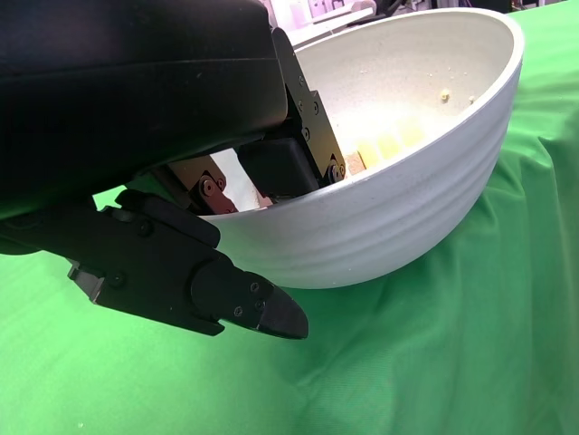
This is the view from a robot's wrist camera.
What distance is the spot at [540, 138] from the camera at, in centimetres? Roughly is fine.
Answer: 27 centimetres.
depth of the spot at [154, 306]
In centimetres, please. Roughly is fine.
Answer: 10 centimetres.
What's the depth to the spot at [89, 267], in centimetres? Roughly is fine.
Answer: 9 centimetres.
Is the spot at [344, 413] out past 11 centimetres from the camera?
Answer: Yes.
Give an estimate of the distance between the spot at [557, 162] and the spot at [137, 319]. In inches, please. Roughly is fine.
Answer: 13 inches.
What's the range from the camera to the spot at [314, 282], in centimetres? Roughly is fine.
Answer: 16 centimetres.
